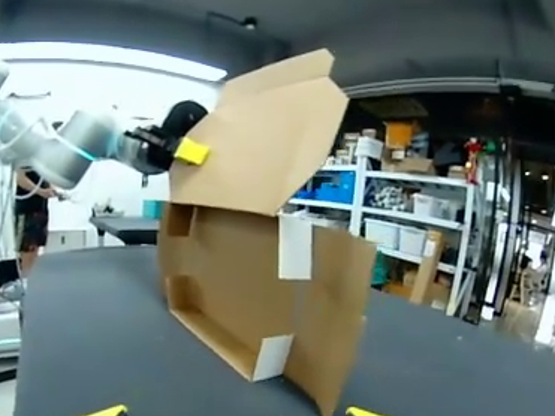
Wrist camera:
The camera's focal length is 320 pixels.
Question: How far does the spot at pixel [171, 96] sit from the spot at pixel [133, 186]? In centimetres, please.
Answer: 121

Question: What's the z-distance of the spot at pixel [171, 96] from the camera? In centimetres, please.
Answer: 340

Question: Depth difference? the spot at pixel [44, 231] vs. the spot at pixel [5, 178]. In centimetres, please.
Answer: 65

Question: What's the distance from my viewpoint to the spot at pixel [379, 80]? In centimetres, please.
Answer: 334

